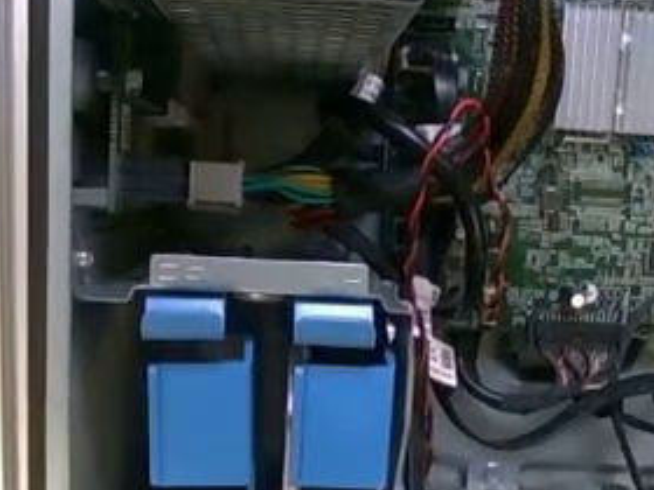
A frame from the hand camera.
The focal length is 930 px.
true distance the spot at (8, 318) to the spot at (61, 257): 7.2 inches
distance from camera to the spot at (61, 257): 6.8 inches
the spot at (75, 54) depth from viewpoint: 6.8 inches
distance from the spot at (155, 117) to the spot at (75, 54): 1.7 inches
